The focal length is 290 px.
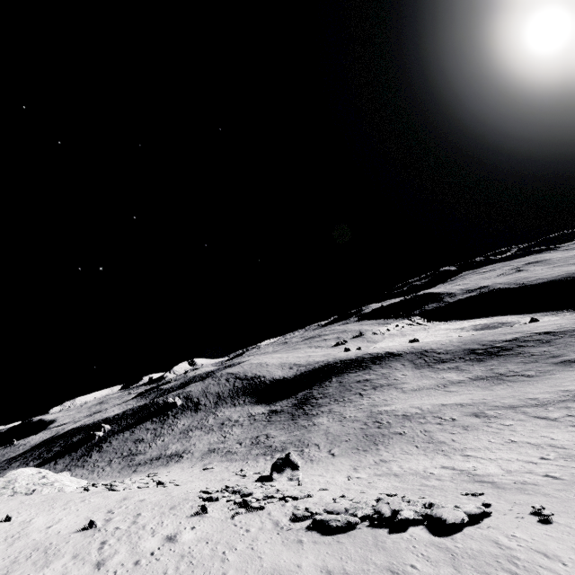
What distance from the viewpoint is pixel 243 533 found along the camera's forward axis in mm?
15211

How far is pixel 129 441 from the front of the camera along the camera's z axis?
78.2 metres

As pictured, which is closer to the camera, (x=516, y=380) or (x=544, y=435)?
(x=544, y=435)

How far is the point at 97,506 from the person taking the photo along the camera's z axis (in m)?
22.0

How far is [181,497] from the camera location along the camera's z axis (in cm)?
2322

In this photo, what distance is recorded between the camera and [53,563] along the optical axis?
556 inches

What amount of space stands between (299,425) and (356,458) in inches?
867

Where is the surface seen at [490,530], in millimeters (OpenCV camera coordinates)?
(8881, 10606, 12547)

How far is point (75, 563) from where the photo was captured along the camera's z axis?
45.7 feet

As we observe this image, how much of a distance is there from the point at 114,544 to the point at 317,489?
14.3 metres

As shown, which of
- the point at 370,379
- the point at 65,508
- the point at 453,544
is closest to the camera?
the point at 453,544

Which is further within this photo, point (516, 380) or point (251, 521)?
point (516, 380)

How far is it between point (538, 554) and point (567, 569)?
0.85m

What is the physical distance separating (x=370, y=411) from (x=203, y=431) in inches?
1839

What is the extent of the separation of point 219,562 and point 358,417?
34.1m

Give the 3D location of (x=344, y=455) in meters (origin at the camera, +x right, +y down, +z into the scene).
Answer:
(6.36, 18.77, 32.03)

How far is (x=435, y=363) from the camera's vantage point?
63375mm

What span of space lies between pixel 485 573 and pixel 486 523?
12.5 ft

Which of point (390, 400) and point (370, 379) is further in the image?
point (370, 379)

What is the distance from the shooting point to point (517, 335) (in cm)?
6288

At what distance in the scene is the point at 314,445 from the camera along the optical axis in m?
38.2

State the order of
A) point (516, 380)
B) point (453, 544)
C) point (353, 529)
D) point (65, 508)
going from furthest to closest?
point (516, 380), point (65, 508), point (353, 529), point (453, 544)

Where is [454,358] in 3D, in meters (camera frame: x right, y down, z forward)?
(36.41, 15.41, 62.81)
